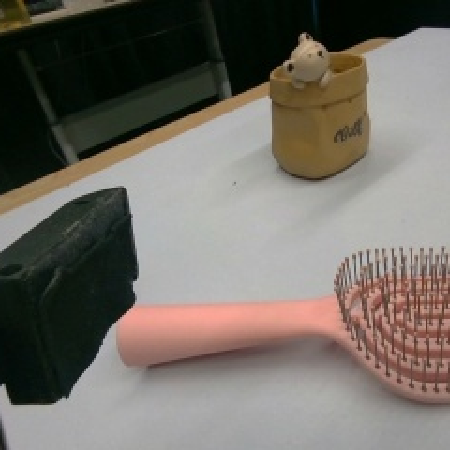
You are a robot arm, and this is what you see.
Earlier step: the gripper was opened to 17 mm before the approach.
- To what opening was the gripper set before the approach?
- The gripper was opened to 17 mm.
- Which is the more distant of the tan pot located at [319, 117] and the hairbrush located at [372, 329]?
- The tan pot
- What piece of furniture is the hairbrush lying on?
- Table
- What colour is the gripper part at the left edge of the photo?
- Black
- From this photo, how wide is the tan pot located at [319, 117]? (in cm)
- 7.4 cm
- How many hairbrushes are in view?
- Just one
